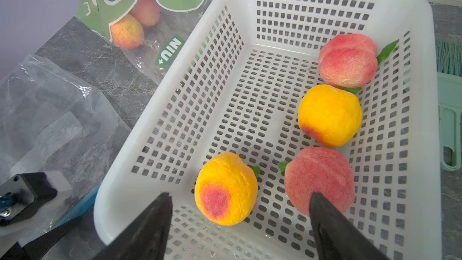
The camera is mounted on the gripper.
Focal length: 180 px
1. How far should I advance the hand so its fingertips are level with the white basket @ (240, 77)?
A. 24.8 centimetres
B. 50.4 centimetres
A
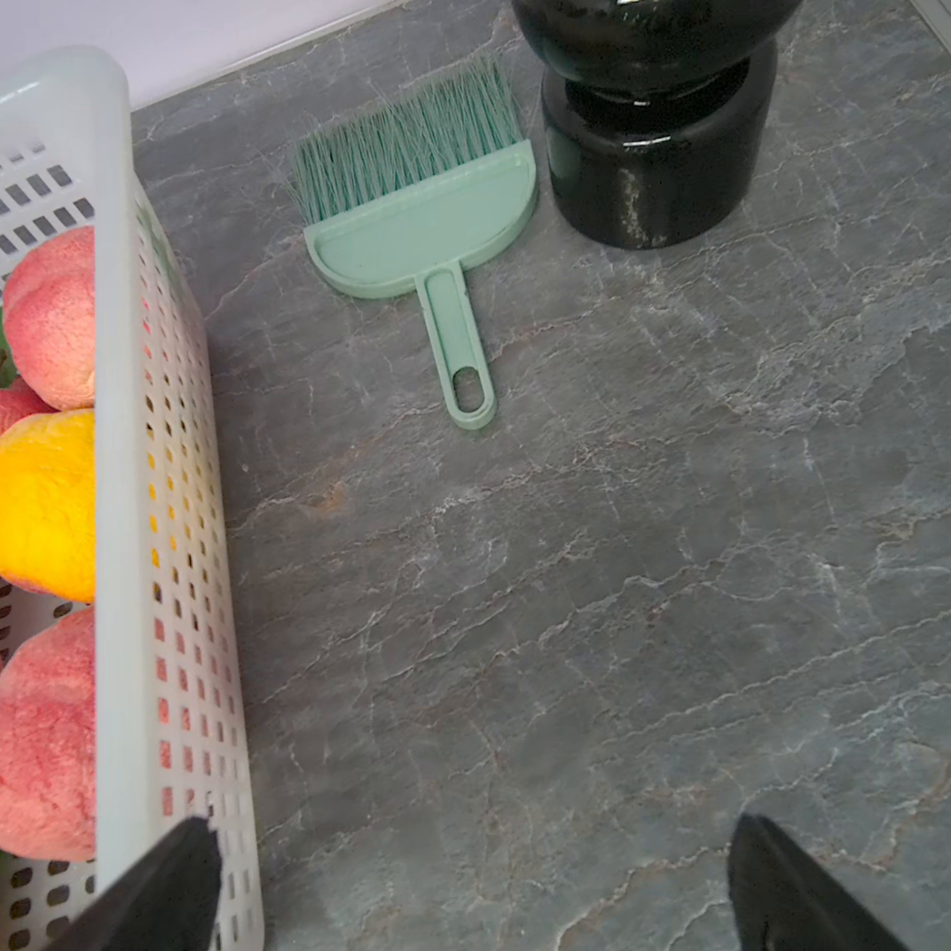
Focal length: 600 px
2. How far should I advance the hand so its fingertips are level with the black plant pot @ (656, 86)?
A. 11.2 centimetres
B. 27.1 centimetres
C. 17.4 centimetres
C
